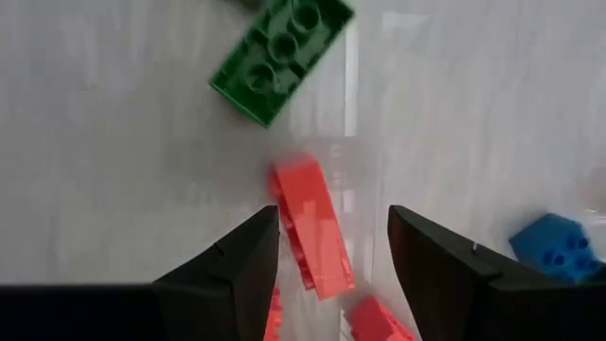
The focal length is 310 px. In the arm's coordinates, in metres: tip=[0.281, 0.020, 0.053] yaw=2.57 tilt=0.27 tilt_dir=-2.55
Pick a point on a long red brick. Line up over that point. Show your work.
Long red brick: pixel (311, 224)
Going straight down, the gripper lands at: (318, 203)
Offset right in the image ≈ -0.003 m
Offset up in the image ≈ -0.009 m
Image right, in the arm's axes = (cos(yaw), sin(yaw)) = (cos(2.57), sin(2.57)) = (-0.841, 0.541)
Image up, in the arm's axes = (-sin(yaw), cos(yaw)) = (-0.541, -0.841)
Move = offset right × image right + offset up × image up = -0.003 × (-0.841, 0.541) + (-0.009) × (-0.541, -0.841) = (0.007, 0.006) m
Goal = tip + move = (0.281, 0.020) + (0.007, 0.006) = (0.288, 0.026) m
Length of the move = √(0.007² + 0.006²) = 0.009 m
Lined up before moving (within 0.02 m)? 0.009 < 0.02, so yes
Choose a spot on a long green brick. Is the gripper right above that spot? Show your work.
Long green brick: pixel (281, 55)
Going straight down, the gripper lands at: (318, 203)
Offset right in the image ≈ -0.017 m
Offset up in the image ≈ 0.067 m
Image right, in the arm's axes = (cos(yaw), sin(yaw)) = (cos(2.57), sin(2.57)) = (-0.841, 0.541)
Image up, in the arm's axes = (-sin(yaw), cos(yaw)) = (-0.541, -0.841)
Move = offset right × image right + offset up × image up = -0.017 × (-0.841, 0.541) + 0.067 × (-0.541, -0.841) = (-0.022, -0.066) m
Goal = tip + move = (0.281, 0.020) + (-0.022, -0.066) = (0.259, -0.046) m
Length of the move = √((-0.022)² + (-0.066)²) = 0.070 m
Lined up (within 0.02 m)? 0.070 ≥ 0.02, so no
